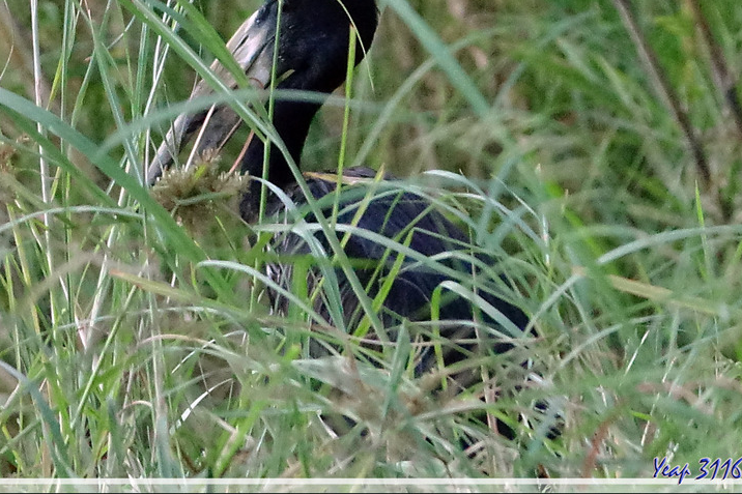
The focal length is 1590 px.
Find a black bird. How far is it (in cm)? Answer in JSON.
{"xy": [349, 207], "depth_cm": 117.3}
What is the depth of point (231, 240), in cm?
109.5
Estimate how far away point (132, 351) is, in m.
1.03
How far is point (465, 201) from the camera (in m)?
1.19
